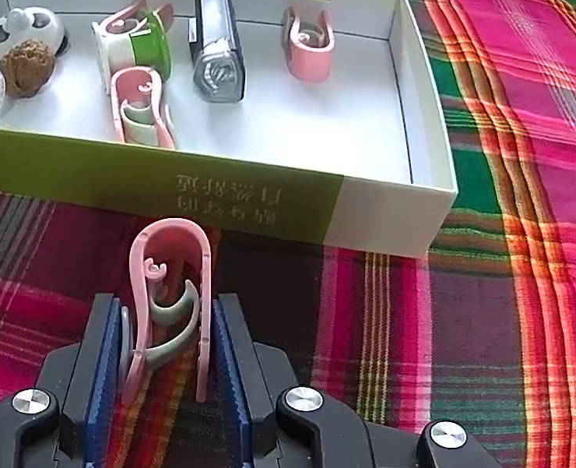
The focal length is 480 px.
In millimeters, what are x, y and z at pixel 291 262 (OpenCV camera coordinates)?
(1, 9, 163)

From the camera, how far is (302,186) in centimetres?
14.3

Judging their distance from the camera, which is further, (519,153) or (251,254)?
(519,153)

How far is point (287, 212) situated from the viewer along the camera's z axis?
15.4cm

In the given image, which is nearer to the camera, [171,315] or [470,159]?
[171,315]

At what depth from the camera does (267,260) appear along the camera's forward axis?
0.16m

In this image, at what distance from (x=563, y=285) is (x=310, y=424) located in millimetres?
141

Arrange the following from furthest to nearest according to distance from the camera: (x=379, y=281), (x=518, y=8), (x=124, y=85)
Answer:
(x=518, y=8), (x=124, y=85), (x=379, y=281)

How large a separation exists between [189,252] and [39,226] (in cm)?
7.1

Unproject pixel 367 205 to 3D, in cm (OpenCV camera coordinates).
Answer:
(2.5, -0.8, 14.8)

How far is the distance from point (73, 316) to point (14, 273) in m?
0.03

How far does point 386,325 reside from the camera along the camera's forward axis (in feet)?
0.50

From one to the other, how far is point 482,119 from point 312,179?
12.6cm

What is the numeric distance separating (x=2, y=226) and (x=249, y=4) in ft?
0.56

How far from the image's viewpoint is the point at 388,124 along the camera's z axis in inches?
8.21

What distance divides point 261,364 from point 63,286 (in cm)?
8.6

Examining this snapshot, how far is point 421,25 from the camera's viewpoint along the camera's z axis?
10.82 inches

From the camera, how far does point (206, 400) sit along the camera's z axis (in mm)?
131

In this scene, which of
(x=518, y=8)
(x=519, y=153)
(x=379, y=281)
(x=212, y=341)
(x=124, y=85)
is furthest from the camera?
(x=518, y=8)

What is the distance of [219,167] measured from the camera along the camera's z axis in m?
0.14

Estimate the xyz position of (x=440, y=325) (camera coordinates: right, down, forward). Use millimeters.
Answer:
(53, 31, 155)

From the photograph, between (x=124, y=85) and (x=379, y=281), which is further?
(x=124, y=85)

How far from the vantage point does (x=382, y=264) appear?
0.17 metres
